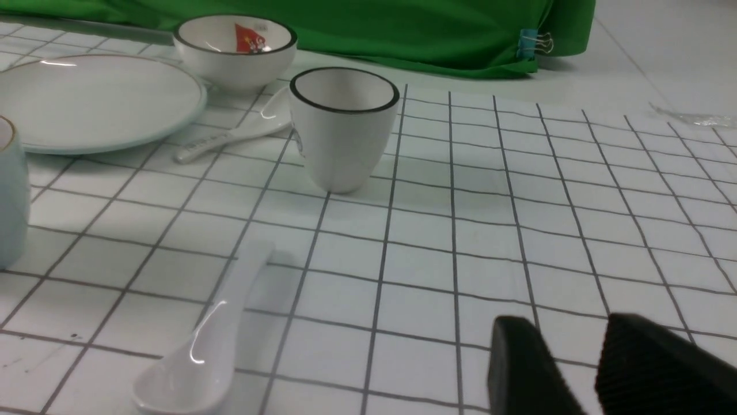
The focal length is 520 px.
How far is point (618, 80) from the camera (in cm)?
67.5
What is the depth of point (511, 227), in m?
0.396
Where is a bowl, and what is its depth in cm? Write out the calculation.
Location: (244, 64)
Opposite edges: (179, 53), (295, 53)
Size in pixels = 295 − 179 = 116 px
Real size ≈ 10.6 cm
Depth = focal length × real size ÷ size in pixels = 520 × 10.6 ÷ 116 = 47.5 cm
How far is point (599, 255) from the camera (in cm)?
37.9
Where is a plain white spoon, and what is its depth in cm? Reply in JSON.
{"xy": [182, 387], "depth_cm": 24.9}
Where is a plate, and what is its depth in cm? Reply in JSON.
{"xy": [88, 104], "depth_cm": 46.1}
